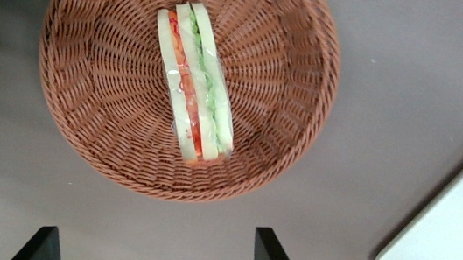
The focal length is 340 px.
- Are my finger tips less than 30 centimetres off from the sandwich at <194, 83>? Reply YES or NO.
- YES
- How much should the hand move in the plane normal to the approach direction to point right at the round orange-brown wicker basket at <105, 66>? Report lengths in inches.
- Left 3 inches / up 3 inches
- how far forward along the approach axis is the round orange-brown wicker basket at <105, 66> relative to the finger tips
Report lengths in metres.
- 0.23 metres
